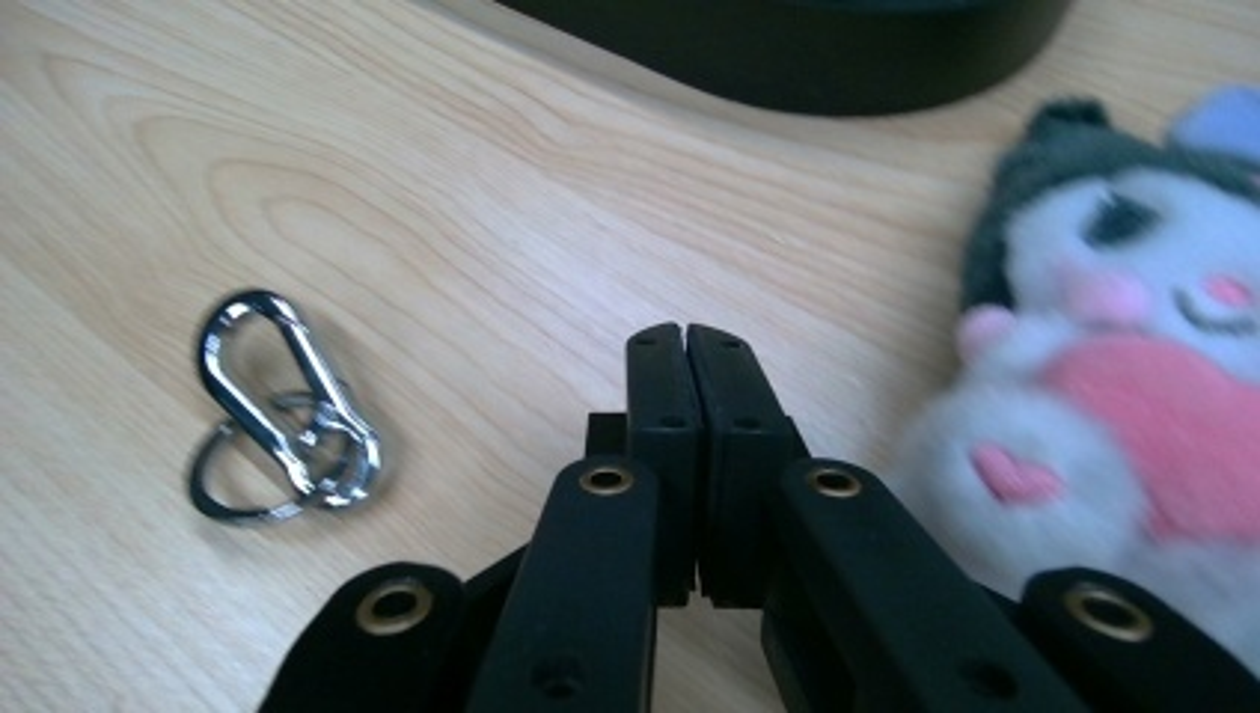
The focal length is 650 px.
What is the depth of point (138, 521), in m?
0.12
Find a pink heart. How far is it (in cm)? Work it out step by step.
Location: (1178, 411)
Opposite edges: (1150, 337), (1150, 527)
Span in the image = 527 - 337 = 190 px
True span ≈ 2.6 cm
Distance = focal length * true span / span in the image = 650 * 2.6 / 190 = 8.9 cm
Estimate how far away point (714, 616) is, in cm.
10.8
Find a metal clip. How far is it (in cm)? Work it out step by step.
Location: (340, 485)
Opposite edges: (285, 301), (285, 518)
Span in the image = 518 - 301 = 217 px
True span ≈ 4.0 cm
Distance = focal length * true span / span in the image = 650 * 4.0 / 217 = 12.0 cm
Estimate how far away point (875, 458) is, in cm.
12.2
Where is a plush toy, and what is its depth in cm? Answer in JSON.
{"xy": [1077, 458], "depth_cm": 8.5}
